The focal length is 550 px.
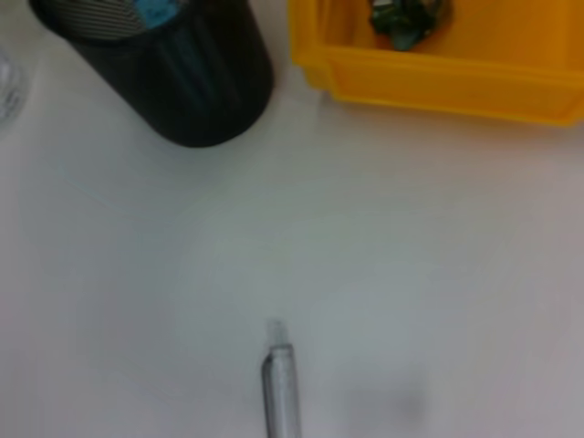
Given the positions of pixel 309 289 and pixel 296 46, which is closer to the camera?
pixel 296 46

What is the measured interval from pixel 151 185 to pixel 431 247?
15.1 cm

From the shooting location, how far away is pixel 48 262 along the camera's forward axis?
0.299 meters

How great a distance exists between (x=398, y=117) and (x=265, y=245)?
9.6 centimetres

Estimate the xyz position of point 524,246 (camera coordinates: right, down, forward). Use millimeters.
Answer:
(107, 13, 263)

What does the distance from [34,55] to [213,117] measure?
0.462 ft

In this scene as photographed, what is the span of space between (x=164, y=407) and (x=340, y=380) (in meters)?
0.086

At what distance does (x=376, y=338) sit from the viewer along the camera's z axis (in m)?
0.262

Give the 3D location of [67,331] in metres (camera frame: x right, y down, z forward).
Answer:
(-0.118, 0.057, 0.287)

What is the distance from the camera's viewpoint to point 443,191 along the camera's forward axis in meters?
0.276

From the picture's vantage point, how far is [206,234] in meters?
0.289

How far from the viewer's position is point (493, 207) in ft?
0.885

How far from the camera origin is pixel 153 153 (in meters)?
0.306

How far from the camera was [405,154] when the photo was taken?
0.284m

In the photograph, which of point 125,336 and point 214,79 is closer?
point 214,79

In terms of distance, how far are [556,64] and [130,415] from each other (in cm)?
27.2

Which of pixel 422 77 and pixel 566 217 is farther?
pixel 566 217

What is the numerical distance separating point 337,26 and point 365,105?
1.86 inches

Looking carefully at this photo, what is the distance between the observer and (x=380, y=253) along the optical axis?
272mm

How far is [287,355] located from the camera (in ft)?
0.850

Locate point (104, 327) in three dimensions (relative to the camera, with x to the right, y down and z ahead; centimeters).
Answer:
(-9.9, 5.5, 28.4)
